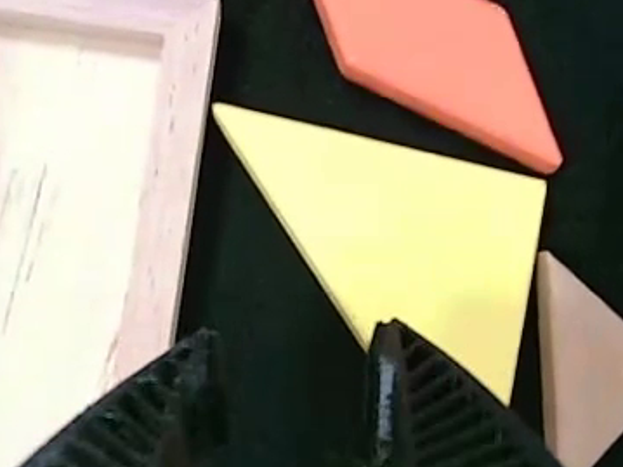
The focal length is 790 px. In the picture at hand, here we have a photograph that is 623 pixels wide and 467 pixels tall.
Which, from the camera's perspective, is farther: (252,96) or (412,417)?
(252,96)

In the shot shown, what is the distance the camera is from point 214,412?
4.86 inches

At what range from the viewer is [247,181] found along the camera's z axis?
0.535ft

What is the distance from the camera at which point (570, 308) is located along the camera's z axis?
6.24 inches

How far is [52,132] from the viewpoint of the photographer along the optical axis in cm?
15.9

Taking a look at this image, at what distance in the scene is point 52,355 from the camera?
154mm

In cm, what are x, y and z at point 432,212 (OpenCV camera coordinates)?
(2.4, -0.4, 15.8)

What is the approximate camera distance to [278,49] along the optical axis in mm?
167

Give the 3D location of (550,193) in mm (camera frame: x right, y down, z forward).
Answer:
(50, -8, 168)

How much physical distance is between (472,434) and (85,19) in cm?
11.0

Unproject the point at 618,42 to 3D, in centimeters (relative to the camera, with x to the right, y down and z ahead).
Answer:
(6.6, -4.1, 17.4)

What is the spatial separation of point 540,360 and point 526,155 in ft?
0.138

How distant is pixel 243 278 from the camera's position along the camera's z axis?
16.0 cm

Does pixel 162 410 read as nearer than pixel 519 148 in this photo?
Yes

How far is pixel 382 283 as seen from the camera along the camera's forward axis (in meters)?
0.156

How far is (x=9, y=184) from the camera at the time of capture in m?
0.157

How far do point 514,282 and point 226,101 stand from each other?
0.228 ft

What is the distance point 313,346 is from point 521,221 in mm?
49

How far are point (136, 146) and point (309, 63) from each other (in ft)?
0.133

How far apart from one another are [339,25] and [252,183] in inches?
1.45

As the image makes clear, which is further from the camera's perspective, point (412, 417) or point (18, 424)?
point (18, 424)
